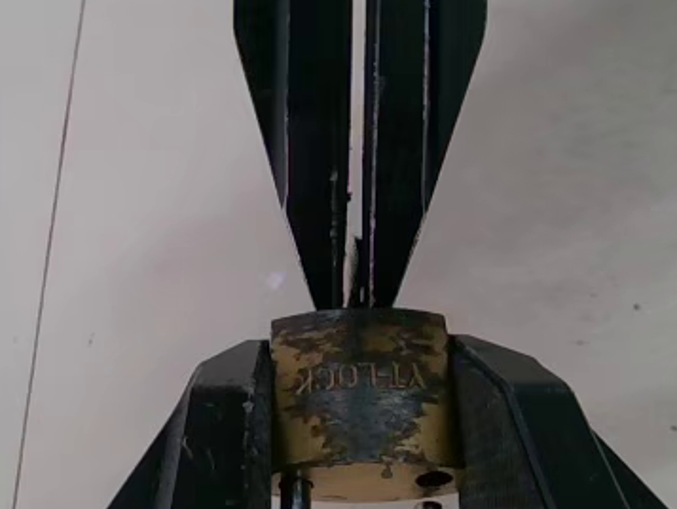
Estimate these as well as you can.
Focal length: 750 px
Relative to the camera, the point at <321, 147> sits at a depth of 9.9 cm.
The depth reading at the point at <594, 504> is 6.4 cm.
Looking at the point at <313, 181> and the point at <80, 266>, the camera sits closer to the point at <313, 181>.
